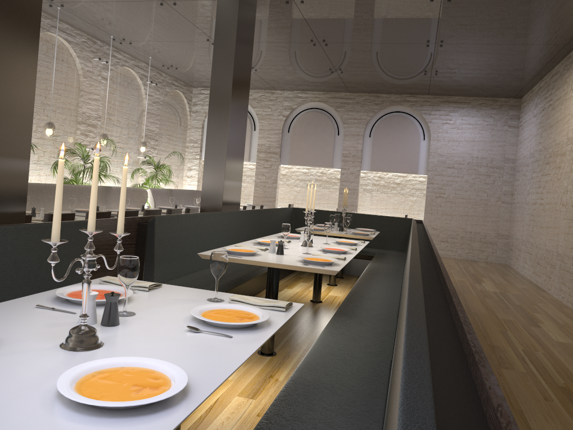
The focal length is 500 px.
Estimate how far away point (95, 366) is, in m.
1.257
